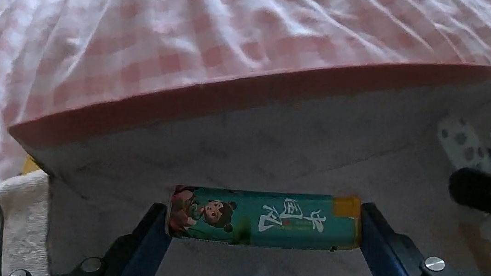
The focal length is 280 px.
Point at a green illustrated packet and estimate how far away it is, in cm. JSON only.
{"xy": [235, 217], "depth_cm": 10.7}
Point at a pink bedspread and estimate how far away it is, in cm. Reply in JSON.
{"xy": [66, 18], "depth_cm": 22.9}
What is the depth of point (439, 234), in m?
0.15
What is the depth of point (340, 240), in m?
0.10
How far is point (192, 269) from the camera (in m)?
0.13
